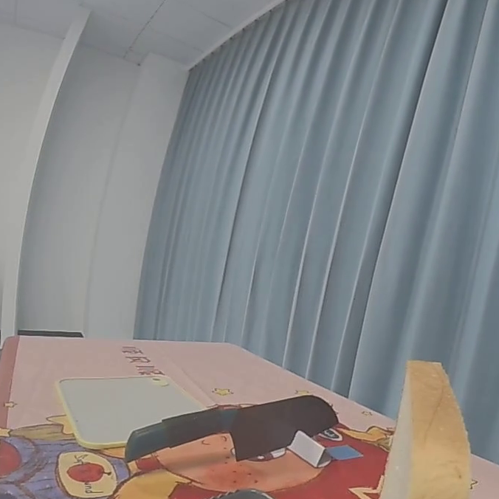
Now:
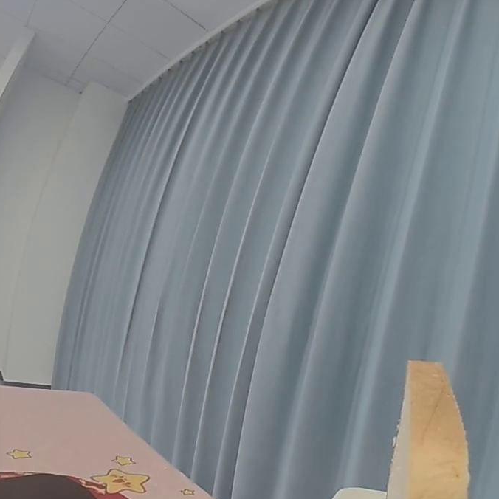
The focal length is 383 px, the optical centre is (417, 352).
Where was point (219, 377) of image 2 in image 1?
[327, 327]
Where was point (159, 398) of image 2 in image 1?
[262, 348]
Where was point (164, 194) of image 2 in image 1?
[248, 160]
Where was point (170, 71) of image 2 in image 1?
[231, 39]
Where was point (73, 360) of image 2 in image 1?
[158, 320]
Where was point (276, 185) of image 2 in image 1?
[373, 154]
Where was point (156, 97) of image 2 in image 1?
[219, 65]
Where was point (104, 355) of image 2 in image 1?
[195, 312]
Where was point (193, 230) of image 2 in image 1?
[287, 194]
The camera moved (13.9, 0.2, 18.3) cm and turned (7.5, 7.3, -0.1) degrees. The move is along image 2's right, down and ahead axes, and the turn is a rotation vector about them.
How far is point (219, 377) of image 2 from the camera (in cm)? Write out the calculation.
Same point in image 1: (327, 327)
Lens distortion: too large to triangulate
Depth by eye ≈ 120.1 cm
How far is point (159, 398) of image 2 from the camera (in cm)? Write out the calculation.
Same point in image 1: (262, 348)
Lens distortion: too large to triangulate
Depth by eye ≈ 141.7 cm
